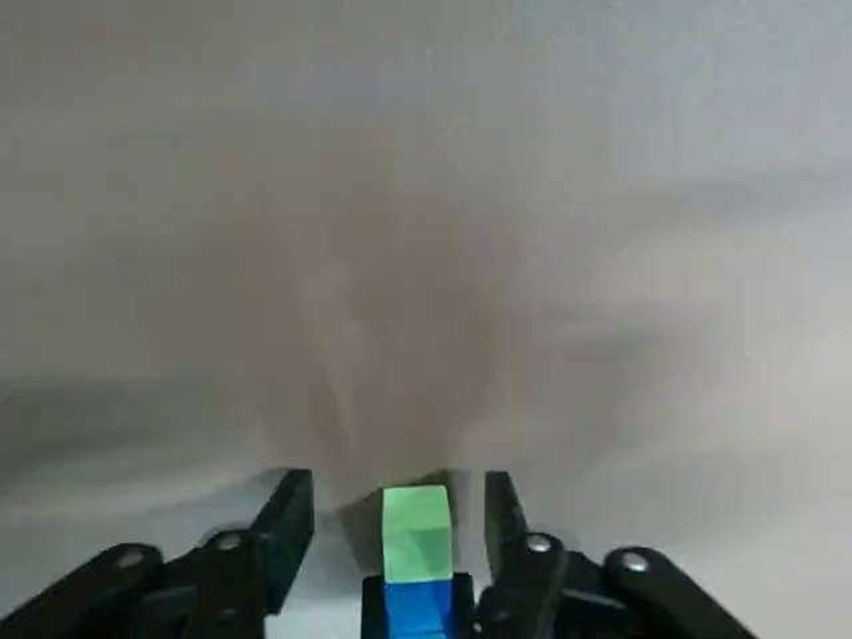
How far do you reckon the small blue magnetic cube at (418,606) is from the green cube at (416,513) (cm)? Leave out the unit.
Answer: 2.4
